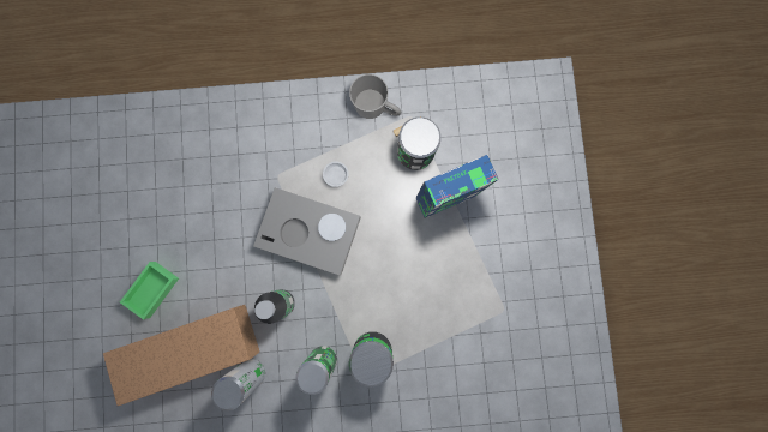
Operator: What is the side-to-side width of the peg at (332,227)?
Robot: 2.0 in
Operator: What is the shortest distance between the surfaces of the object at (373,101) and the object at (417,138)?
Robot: 1.4 in
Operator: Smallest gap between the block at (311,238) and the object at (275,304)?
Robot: 2.4 in
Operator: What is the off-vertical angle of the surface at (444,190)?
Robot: 90 deg
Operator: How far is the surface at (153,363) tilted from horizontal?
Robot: 0 deg
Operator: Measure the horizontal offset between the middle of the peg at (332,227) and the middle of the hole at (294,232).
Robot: 2.8 in
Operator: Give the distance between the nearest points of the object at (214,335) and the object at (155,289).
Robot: 1.4 in
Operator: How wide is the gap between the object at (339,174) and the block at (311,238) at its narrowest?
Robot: 1.5 in
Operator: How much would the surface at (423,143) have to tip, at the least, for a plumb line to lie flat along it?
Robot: 90 deg
